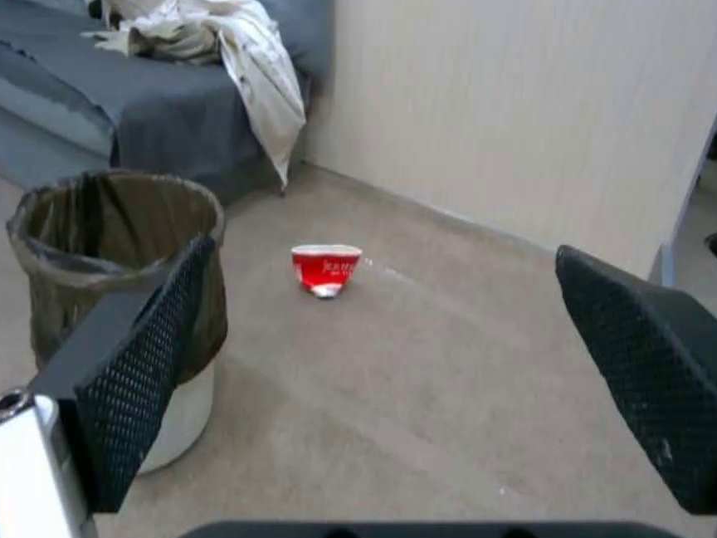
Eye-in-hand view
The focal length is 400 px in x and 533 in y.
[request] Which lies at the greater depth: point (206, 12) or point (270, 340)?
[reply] point (206, 12)
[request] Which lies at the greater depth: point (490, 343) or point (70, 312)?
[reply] point (490, 343)
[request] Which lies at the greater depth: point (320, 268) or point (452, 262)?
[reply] point (452, 262)
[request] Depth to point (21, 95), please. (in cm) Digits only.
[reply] 93.2
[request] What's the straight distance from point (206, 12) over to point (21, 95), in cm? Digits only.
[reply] 49.7
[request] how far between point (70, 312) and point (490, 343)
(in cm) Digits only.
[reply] 75.3
